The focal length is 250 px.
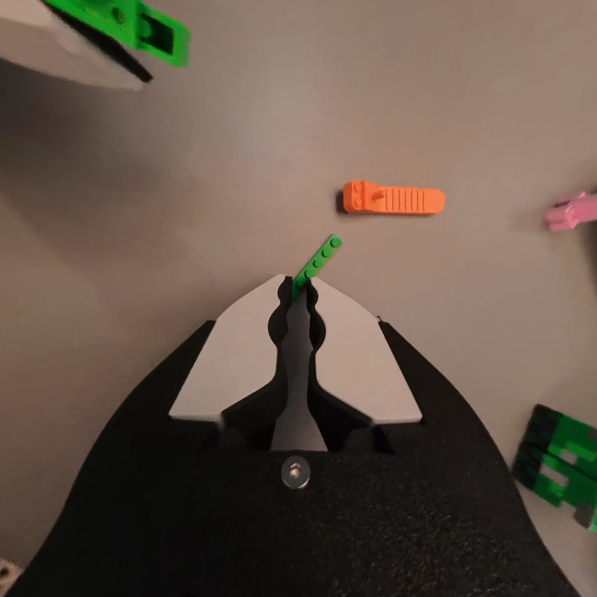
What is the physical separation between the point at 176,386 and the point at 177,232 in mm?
87

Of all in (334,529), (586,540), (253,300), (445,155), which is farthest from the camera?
(586,540)

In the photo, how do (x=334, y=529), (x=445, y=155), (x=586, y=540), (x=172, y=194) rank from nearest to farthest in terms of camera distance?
(x=334, y=529), (x=172, y=194), (x=445, y=155), (x=586, y=540)

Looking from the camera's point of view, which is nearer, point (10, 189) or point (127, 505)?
point (127, 505)

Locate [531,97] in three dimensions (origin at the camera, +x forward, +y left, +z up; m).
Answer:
(0.183, -0.170, 0.147)

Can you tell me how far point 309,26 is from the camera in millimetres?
136

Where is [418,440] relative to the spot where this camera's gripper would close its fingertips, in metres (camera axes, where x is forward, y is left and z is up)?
(-0.085, -0.028, -0.043)

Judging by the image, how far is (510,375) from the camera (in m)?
0.20

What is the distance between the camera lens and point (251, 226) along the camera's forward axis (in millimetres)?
138

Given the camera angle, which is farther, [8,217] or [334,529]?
[8,217]

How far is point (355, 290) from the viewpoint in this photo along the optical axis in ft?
0.52

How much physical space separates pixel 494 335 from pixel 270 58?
237 millimetres

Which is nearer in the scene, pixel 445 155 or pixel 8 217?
pixel 8 217

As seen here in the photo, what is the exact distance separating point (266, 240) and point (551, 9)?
0.27 metres

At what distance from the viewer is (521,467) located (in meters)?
0.21

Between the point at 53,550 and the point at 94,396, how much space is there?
0.333 feet

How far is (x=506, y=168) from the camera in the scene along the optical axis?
0.18 m

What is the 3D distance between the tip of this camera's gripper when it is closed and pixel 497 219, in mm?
160

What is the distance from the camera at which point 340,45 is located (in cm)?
14.1

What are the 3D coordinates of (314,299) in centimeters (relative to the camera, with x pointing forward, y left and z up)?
(11.2, -0.7, 0.0)

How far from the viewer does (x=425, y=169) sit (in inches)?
6.47

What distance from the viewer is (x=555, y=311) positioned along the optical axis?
21.2cm

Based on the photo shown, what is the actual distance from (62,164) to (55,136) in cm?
1.2

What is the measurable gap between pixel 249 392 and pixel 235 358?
14 mm

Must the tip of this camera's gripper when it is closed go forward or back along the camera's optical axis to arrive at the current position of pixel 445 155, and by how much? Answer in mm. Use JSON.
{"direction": "forward", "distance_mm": 24}

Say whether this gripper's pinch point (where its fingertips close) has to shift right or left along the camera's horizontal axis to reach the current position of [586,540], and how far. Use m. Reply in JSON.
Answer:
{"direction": "right", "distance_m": 0.295}

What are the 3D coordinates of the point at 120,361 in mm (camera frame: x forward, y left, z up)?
(126, 90, -32)
